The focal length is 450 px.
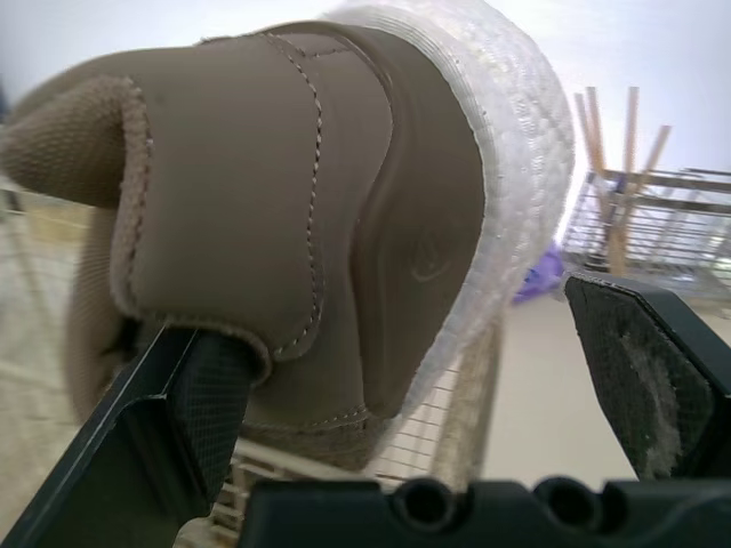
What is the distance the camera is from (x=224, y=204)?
0.069 m

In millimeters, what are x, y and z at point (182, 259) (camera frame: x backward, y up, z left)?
(-69, 2, 28)

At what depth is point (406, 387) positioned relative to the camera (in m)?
0.109

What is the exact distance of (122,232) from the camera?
6.8 cm

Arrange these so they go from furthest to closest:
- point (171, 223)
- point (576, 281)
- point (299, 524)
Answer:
point (576, 281) > point (171, 223) > point (299, 524)

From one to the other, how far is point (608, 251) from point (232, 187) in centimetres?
55.3

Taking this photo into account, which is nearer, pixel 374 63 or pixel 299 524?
pixel 299 524

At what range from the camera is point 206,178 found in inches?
2.66

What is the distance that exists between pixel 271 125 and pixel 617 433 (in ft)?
0.271

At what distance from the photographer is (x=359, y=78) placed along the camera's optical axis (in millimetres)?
88

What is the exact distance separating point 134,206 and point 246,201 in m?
0.016

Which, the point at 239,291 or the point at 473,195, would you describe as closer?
the point at 239,291

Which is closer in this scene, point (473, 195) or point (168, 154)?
point (168, 154)

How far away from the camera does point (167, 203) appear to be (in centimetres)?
6.7

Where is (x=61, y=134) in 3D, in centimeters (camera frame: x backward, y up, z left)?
(-6.7, 2.1, 4.6)

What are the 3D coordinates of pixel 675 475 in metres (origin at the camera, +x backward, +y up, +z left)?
(-0.065, -0.030, -0.046)

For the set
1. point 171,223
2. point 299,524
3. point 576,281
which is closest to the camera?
point 299,524

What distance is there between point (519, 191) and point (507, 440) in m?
0.292

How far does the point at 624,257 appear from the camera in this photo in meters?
0.527

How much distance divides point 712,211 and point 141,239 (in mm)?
595

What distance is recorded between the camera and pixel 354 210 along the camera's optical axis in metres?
0.082

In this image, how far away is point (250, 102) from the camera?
0.236 ft

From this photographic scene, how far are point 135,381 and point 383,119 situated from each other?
0.209 feet
